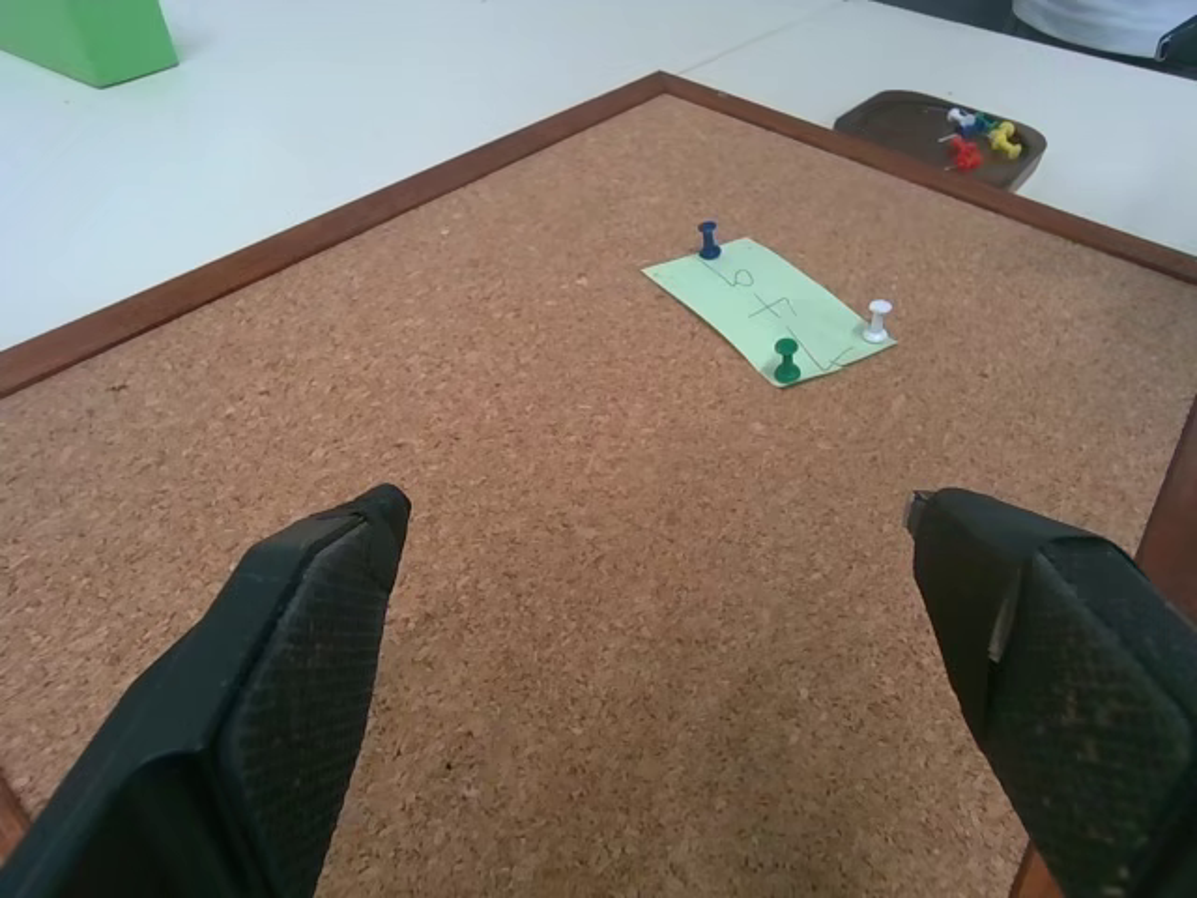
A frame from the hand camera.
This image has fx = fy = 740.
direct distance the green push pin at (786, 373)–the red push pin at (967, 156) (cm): 21
